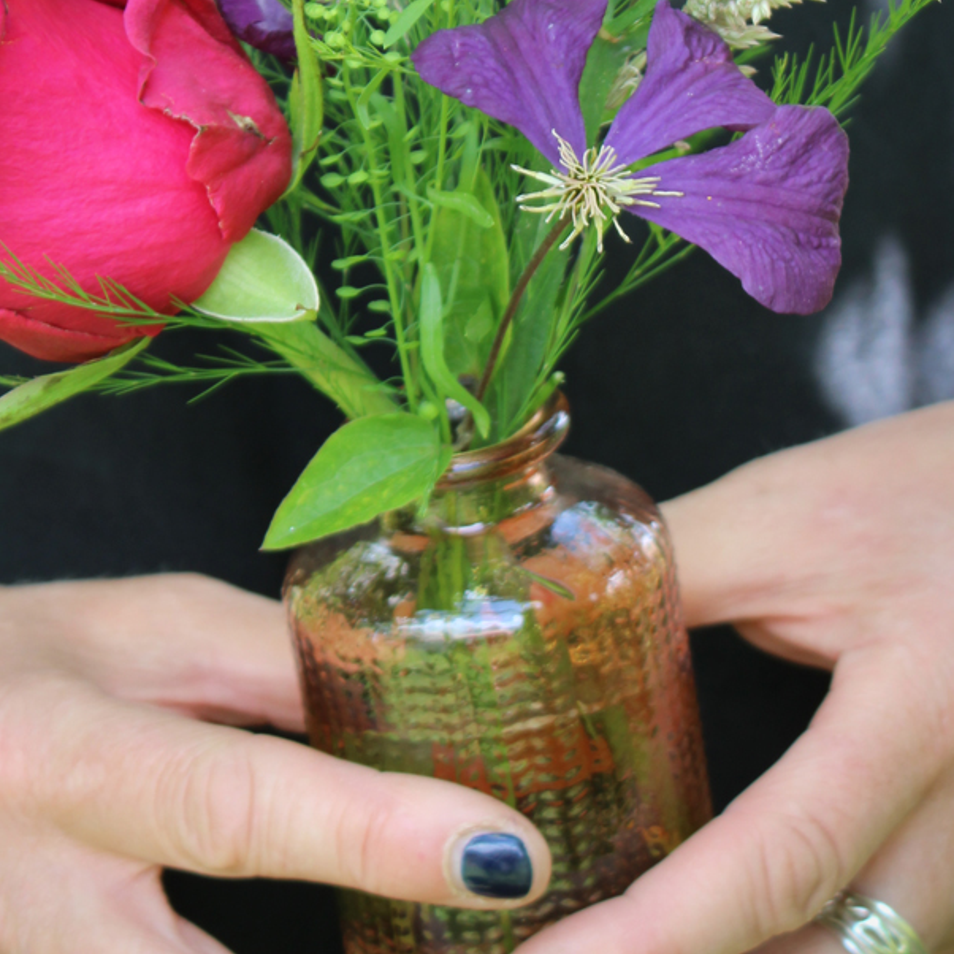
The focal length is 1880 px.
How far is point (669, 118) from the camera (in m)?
0.247
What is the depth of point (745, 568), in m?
0.350
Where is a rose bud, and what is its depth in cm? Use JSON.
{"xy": [19, 125], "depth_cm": 24.7}
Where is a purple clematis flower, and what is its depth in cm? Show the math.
Location: (669, 106)
Edge pixels: (454, 27), (840, 240)
Apparent span = √((840 − 454)² + (240 − 27)²) = 441 px
True span ≈ 5.8 cm
Depth = focal length × true span ÷ apparent span = 1880 × 5.8 ÷ 441 = 24.7 cm
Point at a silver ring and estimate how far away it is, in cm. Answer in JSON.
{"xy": [880, 943], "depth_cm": 32.3}
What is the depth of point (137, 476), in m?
0.414
